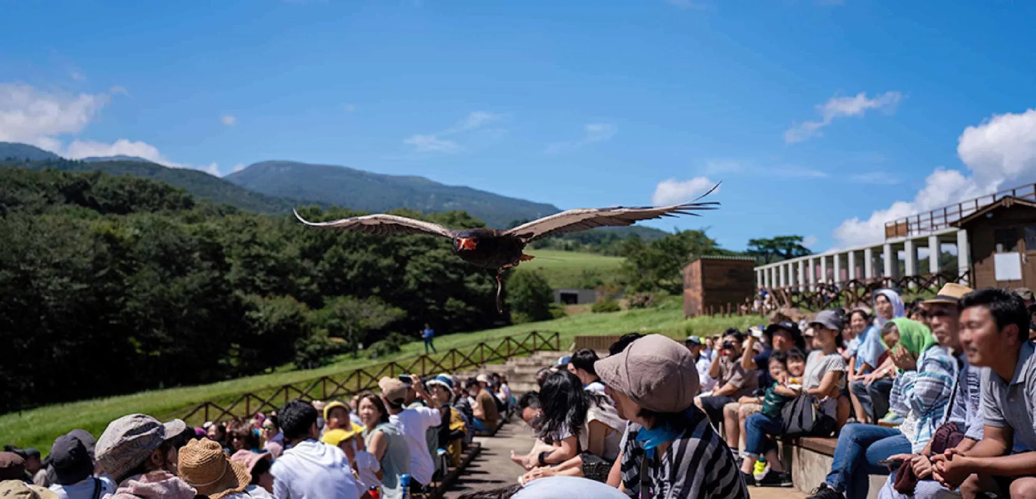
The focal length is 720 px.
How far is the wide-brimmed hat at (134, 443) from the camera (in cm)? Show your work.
Endpoints: (104, 474), (175, 419)
Actual size ~ 36.6 cm
Size in pixels = sqrt((175 - 104)**2 + (474 - 419)**2) = 90 px
Depth = focal length * actual size / size in pixels = 720 * 36.6 / 90 = 292.8 cm
